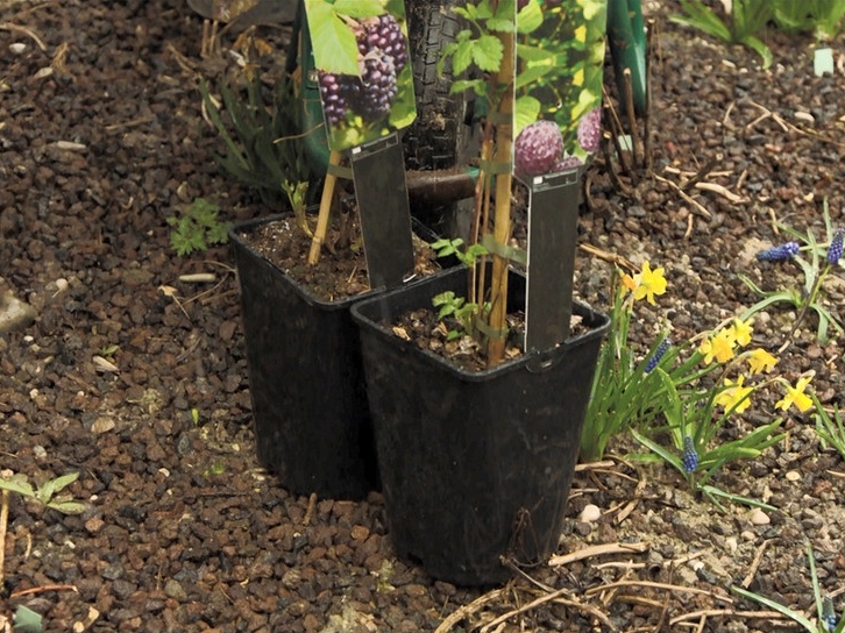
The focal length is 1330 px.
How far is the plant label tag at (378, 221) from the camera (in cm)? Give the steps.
Endpoints: (374, 141), (392, 288)
True span ~ 23.4 cm
Span in pixels = sqrt((392 - 374)**2 + (288 - 141)**2) = 148 px
Distance from the camera = focal length * true span / span in pixels = 1330 * 23.4 / 148 = 210.3 cm
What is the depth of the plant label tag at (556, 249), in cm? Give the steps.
Endpoints: (555, 173), (542, 352)
True span ~ 26.5 cm
Span in pixels = sqrt((555 - 542)**2 + (352 - 173)**2) = 179 px
Distance from the camera = focal length * true span / span in pixels = 1330 * 26.5 / 179 = 196.9 cm
